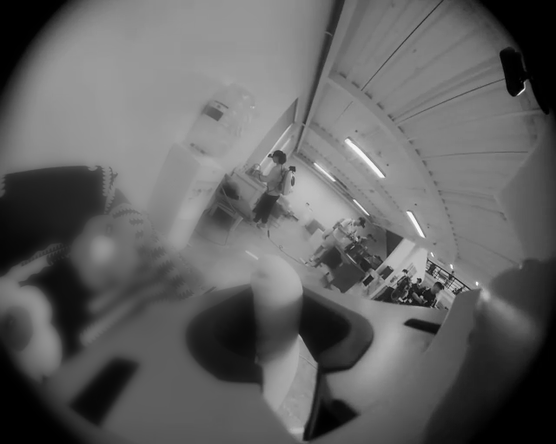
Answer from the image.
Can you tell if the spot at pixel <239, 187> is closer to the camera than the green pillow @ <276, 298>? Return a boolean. False
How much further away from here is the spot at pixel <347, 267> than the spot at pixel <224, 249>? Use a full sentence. From the camera, the spot at pixel <347, 267> is more distant than the spot at pixel <224, 249> by 0.65 meters.
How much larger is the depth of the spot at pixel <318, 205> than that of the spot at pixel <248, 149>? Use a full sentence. Relative to the spot at pixel <248, 149>, the spot at pixel <318, 205> is further back by 3.91 meters.
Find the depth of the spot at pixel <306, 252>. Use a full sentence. The distance between the lens and the spot at pixel <306, 252> is 3.56 meters.
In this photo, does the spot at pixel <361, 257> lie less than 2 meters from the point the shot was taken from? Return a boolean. False
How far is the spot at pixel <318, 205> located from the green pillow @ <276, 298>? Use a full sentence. The straight-line distance between the spot at pixel <318, 205> and the green pillow @ <276, 298> is 5.87 meters.
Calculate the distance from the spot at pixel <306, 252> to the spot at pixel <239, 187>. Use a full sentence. The actual distance between the spot at pixel <306, 252> and the spot at pixel <239, 187> is close to 2.73 meters.
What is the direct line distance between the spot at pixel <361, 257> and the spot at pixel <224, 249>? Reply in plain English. Straight-line distance, the spot at pixel <361, 257> to the spot at pixel <224, 249>: 5.60 meters.
